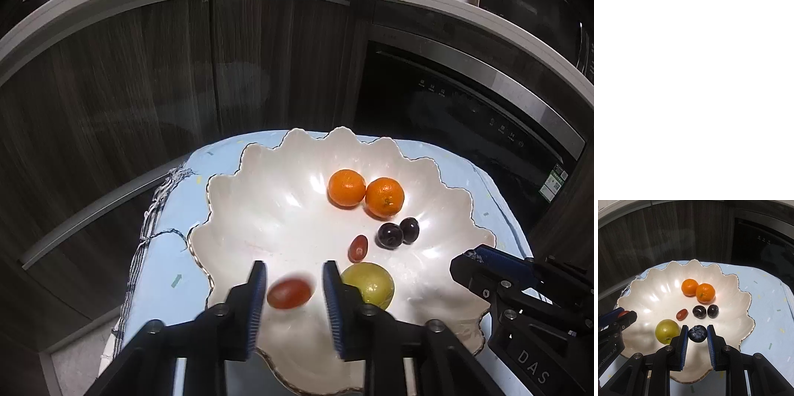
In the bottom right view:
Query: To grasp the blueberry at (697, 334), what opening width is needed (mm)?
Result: It measures about 21 millimeters.
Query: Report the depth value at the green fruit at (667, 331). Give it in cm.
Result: 17 centimeters.
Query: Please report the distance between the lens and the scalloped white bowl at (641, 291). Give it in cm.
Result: Somewhere near 25 centimeters.
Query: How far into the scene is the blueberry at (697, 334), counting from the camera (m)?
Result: The blueberry at (697, 334) sits about 0.11 meters away.
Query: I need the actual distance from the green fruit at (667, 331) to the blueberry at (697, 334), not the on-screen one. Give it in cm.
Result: roughly 8 centimeters
